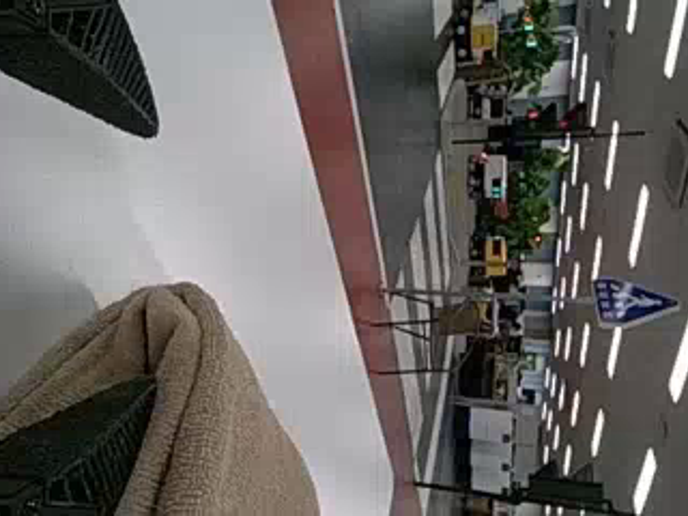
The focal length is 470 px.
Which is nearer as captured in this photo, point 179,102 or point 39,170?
point 39,170

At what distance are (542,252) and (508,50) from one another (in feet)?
12.172

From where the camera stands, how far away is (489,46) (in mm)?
7787

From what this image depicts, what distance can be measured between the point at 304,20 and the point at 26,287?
99.35 inches

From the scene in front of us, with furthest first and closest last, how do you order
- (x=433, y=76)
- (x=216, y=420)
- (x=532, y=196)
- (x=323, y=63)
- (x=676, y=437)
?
(x=532, y=196) → (x=433, y=76) → (x=676, y=437) → (x=323, y=63) → (x=216, y=420)

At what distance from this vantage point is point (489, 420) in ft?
26.715

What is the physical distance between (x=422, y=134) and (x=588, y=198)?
4017 millimetres

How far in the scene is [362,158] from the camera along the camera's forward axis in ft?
10.721

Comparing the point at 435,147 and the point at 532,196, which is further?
the point at 532,196

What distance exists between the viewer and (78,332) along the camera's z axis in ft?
0.653

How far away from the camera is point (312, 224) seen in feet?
1.491

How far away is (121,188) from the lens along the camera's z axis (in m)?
0.232

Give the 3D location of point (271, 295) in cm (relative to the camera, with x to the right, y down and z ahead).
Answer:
(-5.9, 3.1, 38.0)

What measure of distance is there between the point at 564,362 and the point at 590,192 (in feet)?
9.363

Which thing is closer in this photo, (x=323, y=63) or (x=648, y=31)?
(x=323, y=63)

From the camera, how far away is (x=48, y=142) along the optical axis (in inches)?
7.63

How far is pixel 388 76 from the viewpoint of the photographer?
12.674 ft

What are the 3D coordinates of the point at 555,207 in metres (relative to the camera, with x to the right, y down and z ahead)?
(3.688, -0.880, 8.079)

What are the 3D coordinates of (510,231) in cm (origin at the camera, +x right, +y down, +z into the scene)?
(294.8, -47.5, 822.9)

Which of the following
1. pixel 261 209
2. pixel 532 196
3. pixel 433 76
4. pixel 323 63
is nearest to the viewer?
pixel 261 209

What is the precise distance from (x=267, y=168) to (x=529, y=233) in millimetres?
8457

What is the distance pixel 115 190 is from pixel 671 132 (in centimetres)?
633.2

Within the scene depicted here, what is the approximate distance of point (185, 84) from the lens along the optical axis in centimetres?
27.5
